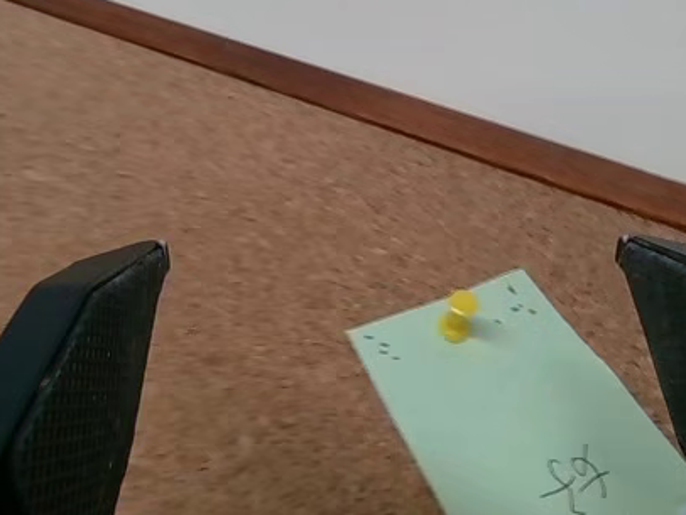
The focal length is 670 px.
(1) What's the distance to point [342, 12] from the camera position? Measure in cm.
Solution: 27.0cm
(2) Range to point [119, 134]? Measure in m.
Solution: 0.201m
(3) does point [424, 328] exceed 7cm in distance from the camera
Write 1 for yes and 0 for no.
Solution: 1
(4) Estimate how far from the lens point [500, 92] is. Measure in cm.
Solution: 23.8cm
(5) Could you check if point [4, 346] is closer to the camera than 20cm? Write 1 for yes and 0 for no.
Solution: 1
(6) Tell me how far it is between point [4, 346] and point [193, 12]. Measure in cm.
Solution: 22.5cm
